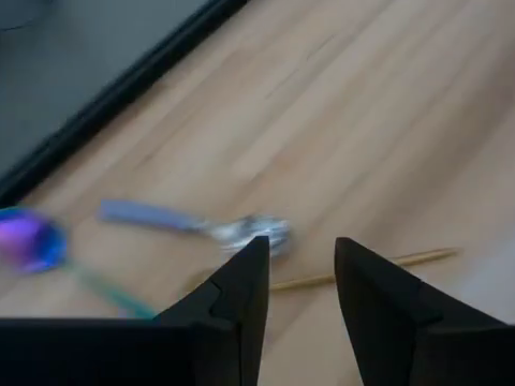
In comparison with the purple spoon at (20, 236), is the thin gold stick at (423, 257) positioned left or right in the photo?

right

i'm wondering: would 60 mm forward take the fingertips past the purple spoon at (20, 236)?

no

